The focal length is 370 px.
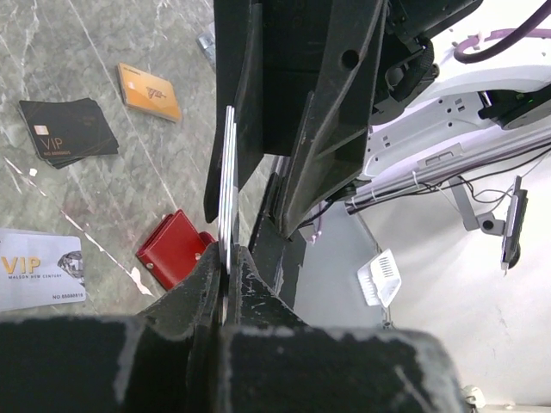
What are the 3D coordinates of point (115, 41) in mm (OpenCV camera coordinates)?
(-192, -198, 432)

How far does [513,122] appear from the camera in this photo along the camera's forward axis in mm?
468

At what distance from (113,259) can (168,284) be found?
62 millimetres

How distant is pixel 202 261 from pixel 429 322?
177.0 cm

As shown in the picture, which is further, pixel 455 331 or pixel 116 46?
pixel 455 331

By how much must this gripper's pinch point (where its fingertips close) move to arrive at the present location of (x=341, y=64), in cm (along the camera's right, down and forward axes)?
(4.6, -8.0, 1.6)

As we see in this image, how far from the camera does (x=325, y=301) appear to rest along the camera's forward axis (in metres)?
0.691

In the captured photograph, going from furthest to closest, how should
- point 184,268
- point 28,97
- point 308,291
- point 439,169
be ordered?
point 439,169, point 308,291, point 184,268, point 28,97

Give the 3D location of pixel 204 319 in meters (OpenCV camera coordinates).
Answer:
(-0.015, 0.024, 0.076)

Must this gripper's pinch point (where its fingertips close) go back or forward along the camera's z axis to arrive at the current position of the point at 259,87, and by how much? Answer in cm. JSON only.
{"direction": "forward", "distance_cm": 4.2}

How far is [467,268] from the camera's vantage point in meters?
1.409

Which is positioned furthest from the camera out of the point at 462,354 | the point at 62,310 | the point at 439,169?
the point at 462,354

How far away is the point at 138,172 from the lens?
1.284 ft

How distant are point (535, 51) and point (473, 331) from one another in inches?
63.21

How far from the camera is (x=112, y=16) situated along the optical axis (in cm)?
44.1

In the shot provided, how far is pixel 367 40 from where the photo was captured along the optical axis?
6.40 inches

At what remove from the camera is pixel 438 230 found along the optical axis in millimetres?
1293

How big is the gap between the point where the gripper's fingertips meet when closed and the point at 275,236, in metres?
0.455

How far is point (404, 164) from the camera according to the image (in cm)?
95.8

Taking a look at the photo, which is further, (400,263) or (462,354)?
(462,354)

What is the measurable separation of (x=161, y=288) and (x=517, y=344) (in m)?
1.859

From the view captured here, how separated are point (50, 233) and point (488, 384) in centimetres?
230.1

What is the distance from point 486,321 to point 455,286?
11.29 inches

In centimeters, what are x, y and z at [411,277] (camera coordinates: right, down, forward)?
(52.0, 27.4, 147.4)

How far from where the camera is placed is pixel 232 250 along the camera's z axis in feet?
0.428

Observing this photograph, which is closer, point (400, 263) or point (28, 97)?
point (28, 97)

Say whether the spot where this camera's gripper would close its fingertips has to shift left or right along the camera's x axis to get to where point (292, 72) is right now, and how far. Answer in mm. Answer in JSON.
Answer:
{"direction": "right", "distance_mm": 26}
